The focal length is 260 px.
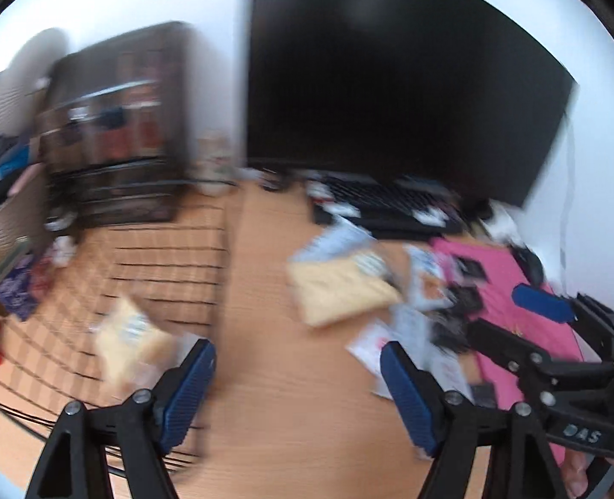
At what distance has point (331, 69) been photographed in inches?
9.94

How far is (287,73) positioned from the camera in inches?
9.98

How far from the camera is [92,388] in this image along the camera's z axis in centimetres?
18.1

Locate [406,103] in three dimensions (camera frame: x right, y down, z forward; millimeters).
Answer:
(128, -189, 283)

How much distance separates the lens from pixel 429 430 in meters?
0.055

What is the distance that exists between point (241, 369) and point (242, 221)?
0.240 metres

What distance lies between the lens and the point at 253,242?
1.229 feet

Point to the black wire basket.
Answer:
(163, 255)

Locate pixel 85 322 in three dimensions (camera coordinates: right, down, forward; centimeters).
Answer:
(-28.0, 8.5, 23.5)

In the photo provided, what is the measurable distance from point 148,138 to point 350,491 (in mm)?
467

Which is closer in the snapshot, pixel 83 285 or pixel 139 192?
pixel 83 285

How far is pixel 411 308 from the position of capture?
286 millimetres

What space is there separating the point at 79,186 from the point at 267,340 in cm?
38.8

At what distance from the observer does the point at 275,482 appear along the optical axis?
6.27 inches

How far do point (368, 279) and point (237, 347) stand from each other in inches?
6.53

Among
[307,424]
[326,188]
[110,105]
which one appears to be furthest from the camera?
[326,188]

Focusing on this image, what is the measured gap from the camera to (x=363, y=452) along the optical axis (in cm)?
18.8

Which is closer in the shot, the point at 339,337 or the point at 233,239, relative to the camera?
the point at 339,337
